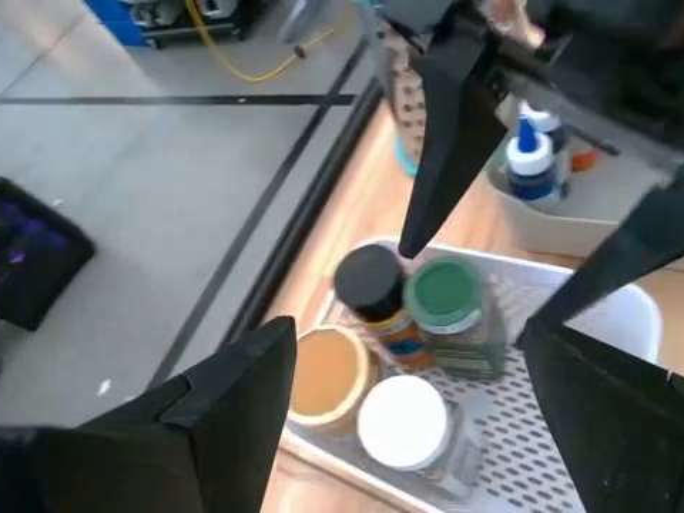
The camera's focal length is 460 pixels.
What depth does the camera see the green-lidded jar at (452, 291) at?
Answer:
Roughly 10.0in
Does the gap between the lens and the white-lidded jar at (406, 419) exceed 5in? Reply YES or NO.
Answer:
YES
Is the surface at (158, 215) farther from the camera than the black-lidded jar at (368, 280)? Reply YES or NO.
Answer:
YES
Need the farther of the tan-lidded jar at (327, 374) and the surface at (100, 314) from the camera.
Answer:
The surface at (100, 314)
